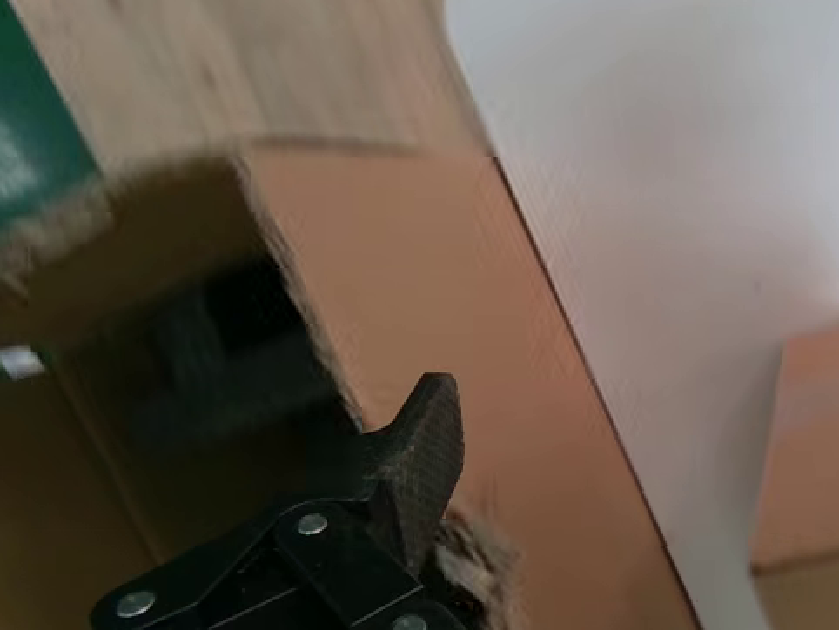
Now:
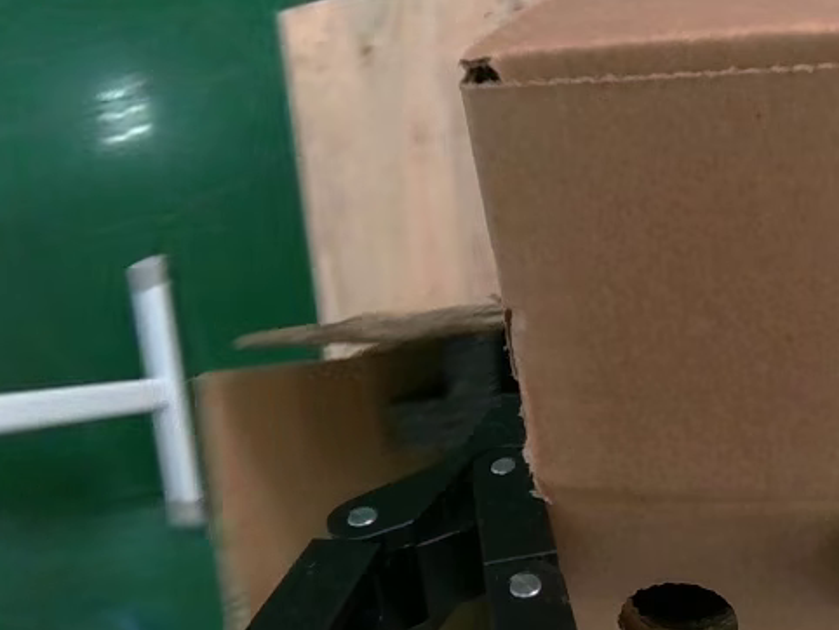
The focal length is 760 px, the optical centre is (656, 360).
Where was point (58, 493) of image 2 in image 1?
hidden
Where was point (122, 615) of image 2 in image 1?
out of view
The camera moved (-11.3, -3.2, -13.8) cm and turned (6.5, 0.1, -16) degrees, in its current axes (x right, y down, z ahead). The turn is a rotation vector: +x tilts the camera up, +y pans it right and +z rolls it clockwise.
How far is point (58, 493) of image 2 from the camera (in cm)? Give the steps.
Match in image 1: hidden, so can't triangulate
Depth ≈ 151.3 cm
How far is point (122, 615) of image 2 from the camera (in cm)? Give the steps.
Match in image 1: out of view, so can't triangulate
Depth ≈ 154.3 cm
